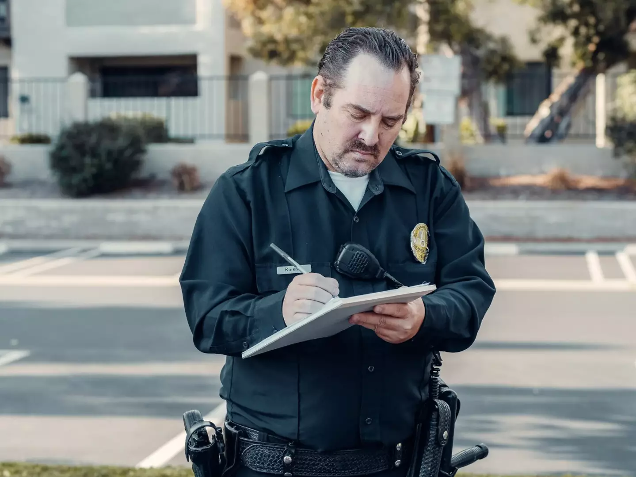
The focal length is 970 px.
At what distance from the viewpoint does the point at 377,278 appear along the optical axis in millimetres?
2416

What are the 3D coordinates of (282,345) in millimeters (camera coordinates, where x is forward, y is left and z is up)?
(2258, 83, -249)

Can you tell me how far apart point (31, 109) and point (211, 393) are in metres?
18.0

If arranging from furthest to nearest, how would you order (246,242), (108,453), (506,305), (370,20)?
1. (370,20)
2. (506,305)
3. (108,453)
4. (246,242)

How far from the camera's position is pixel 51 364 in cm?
788

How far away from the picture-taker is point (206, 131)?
24860mm

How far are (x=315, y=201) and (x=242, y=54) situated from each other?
24259 mm

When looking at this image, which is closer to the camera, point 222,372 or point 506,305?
point 222,372

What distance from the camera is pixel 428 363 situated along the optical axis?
2600 millimetres

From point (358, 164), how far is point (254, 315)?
0.46 m

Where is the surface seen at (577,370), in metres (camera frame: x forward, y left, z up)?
(7.56, -2.02, -1.03)

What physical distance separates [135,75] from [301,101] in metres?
5.18

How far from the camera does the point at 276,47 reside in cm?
2038

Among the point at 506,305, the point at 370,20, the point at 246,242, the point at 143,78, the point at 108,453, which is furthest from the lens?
the point at 143,78

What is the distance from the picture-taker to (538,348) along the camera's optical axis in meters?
8.36

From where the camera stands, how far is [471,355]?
8078 millimetres

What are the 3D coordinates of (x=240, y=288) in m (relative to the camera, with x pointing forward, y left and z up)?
(2.42, 0.19, -0.12)

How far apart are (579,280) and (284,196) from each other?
1041cm

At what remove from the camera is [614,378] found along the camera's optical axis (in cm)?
730

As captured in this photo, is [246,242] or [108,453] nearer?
[246,242]

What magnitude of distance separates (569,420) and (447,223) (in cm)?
410

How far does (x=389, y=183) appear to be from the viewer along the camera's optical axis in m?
2.52

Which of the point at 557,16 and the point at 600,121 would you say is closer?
the point at 557,16
